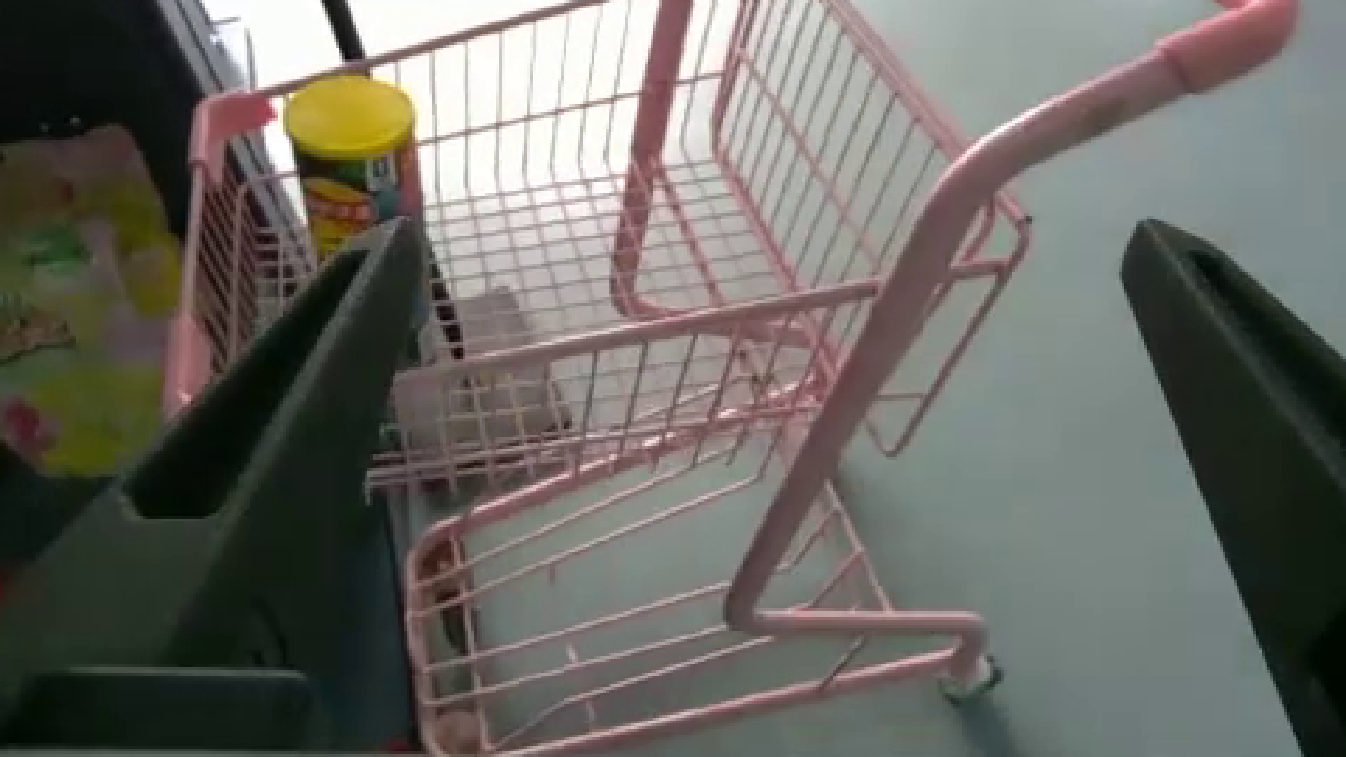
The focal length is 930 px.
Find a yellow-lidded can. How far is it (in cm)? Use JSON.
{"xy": [351, 116], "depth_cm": 50.5}
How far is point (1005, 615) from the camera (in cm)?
123.4
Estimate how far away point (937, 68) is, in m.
2.132
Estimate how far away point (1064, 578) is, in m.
1.267
